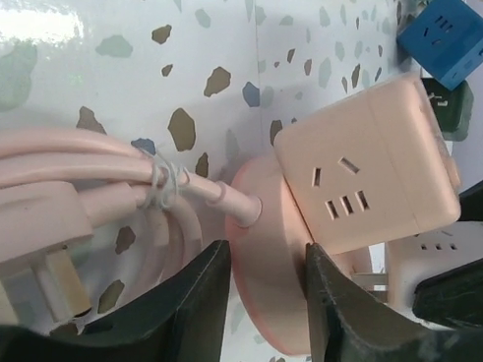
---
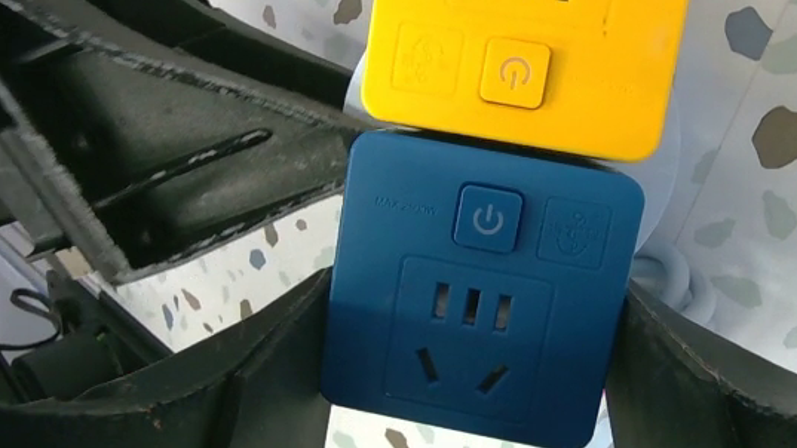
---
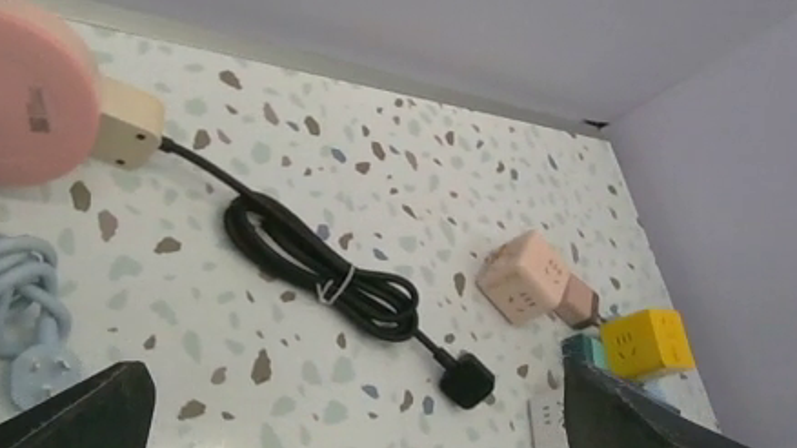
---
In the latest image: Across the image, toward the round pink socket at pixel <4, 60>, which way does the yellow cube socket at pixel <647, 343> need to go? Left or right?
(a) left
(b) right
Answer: a
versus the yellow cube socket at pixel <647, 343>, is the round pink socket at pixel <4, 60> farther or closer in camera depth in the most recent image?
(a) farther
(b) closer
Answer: b
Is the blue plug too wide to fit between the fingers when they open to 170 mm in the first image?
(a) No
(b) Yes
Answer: a
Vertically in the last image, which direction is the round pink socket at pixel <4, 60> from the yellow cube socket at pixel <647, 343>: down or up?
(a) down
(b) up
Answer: b
